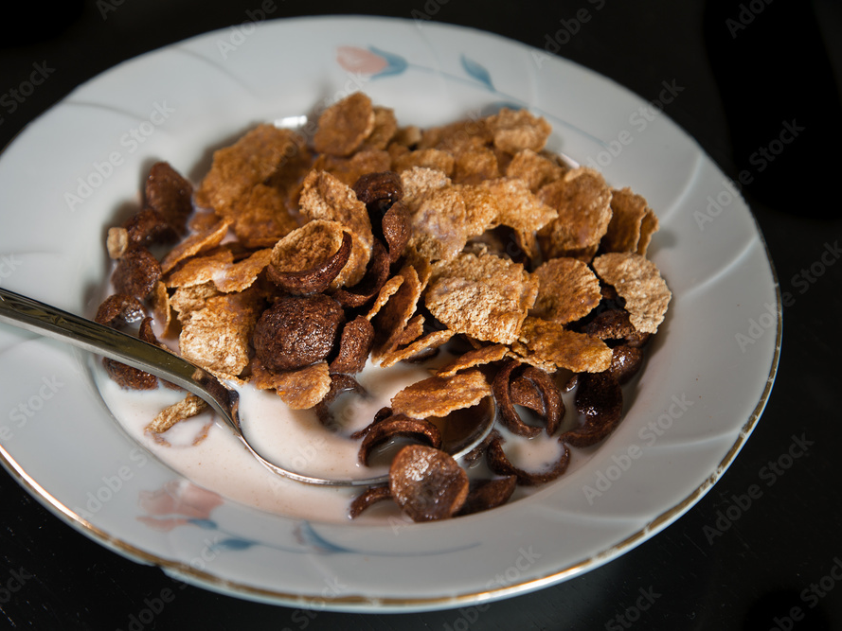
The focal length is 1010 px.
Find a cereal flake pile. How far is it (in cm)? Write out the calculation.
Pixel: (399, 282)
Endpoints: (110, 249), (659, 320)
Size in the image = √((659 − 110)² + (320 − 249)²) = 554 px
Physical size ≈ 15.0 cm
Depth = focal length × physical size ÷ size in the image = 1010 × 15.0 ÷ 554 = 27.3 cm
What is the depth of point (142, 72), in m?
0.324
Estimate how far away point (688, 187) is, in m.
0.301
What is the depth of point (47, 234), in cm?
28.3
